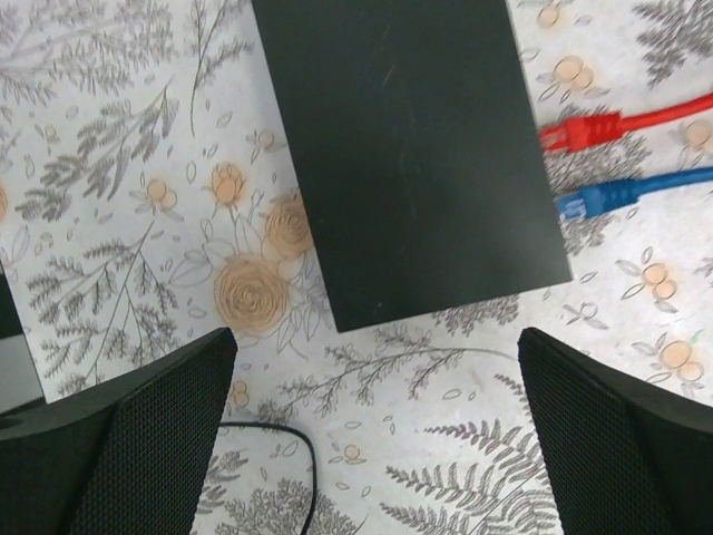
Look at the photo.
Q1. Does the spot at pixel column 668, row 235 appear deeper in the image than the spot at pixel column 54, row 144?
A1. no

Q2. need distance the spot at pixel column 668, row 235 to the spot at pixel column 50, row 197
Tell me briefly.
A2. Around 30.5 cm, point to point.

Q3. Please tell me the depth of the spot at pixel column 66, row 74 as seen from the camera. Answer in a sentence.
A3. That's 25.4 cm.

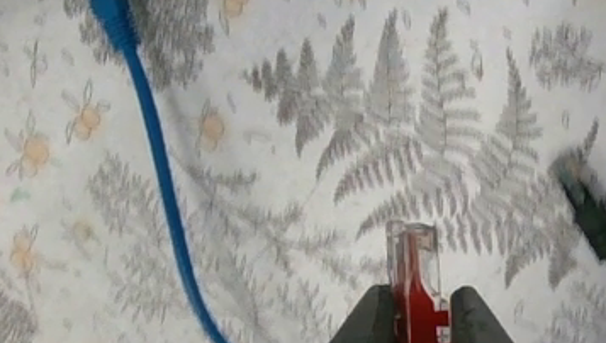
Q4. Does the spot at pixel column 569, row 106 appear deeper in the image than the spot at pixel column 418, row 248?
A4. yes

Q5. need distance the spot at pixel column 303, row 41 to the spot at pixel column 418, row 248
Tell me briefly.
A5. Around 17.9 cm, point to point.

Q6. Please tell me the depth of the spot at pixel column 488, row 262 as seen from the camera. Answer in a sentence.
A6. That's 29.9 cm.

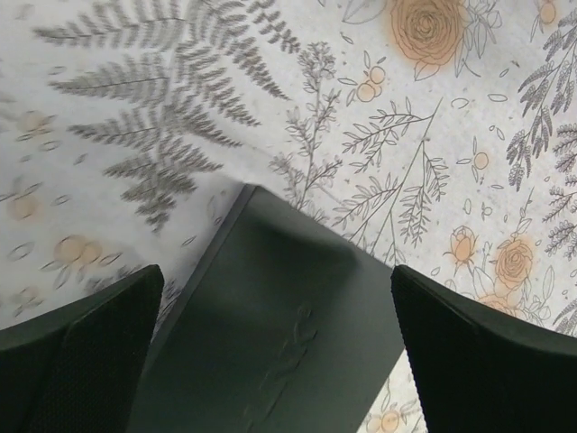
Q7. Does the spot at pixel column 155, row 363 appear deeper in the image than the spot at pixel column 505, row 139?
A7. no

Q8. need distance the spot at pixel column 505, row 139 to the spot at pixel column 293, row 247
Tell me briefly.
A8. Around 14.1 cm, point to point.

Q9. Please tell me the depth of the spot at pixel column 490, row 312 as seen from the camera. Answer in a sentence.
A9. That's 9.7 cm.

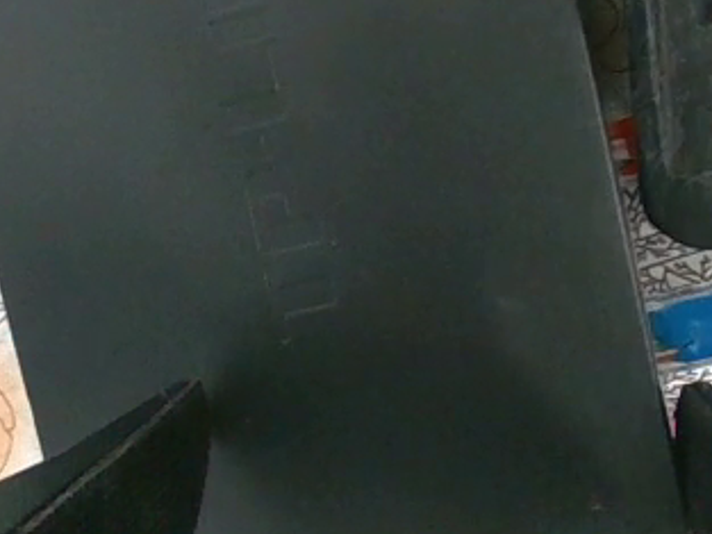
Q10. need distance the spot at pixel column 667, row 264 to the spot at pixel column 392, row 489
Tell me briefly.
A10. Around 5.9 cm, point to point.

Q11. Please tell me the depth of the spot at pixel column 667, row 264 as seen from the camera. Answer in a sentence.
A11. That's 16.0 cm.

